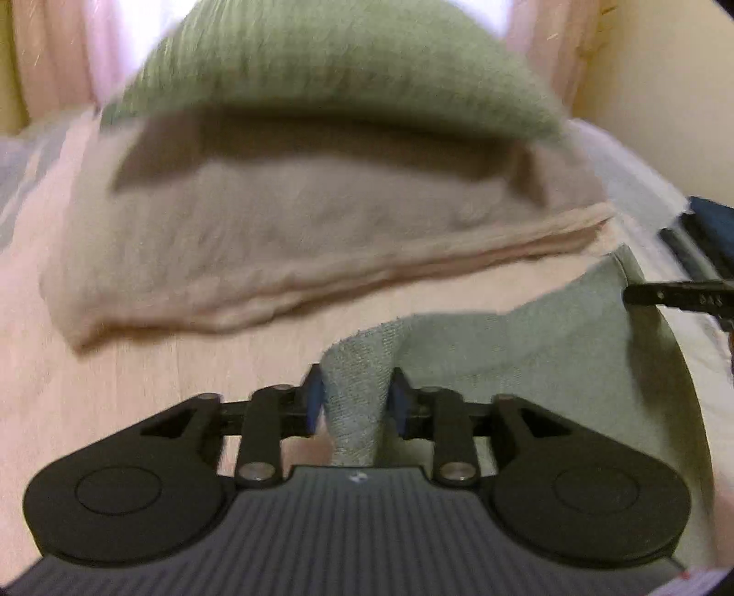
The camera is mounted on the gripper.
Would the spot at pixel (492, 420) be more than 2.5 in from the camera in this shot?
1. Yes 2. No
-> 1.
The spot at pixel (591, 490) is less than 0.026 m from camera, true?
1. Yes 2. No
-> 2.
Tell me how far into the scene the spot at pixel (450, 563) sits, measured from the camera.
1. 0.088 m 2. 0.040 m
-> 2.
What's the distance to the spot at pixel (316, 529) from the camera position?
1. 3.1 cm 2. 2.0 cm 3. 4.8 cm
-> 3.
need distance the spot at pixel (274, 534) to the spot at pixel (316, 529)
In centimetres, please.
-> 0.7 cm
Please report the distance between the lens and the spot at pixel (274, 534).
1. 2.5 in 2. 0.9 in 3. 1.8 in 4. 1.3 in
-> 3.
